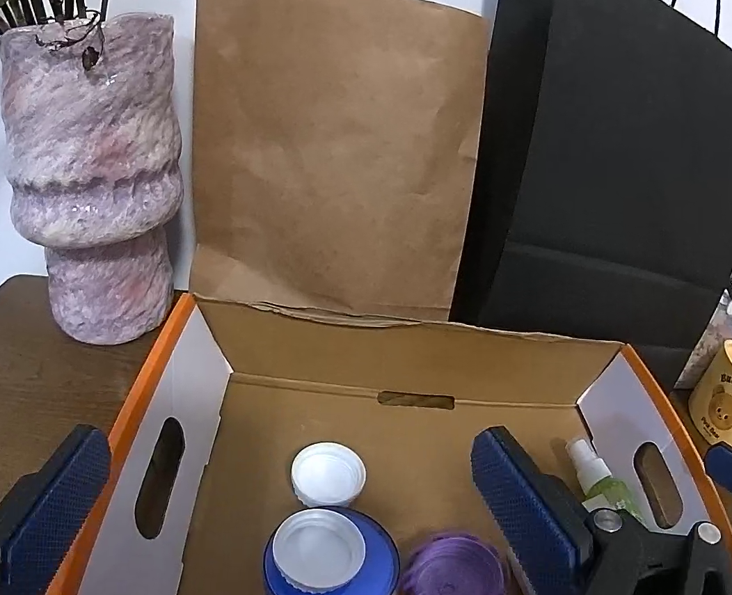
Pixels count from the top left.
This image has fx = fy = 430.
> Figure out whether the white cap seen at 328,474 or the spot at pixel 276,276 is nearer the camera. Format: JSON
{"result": "white cap seen at 328,474"}
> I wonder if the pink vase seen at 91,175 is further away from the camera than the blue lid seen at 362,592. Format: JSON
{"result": true}
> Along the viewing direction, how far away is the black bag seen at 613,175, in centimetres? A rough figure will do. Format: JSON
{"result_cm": 24}
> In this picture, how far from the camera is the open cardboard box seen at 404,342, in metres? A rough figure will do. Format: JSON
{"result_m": 0.28}
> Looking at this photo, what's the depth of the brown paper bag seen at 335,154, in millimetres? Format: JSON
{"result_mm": 267}
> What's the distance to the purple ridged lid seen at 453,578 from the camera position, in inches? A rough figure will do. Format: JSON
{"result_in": 7}
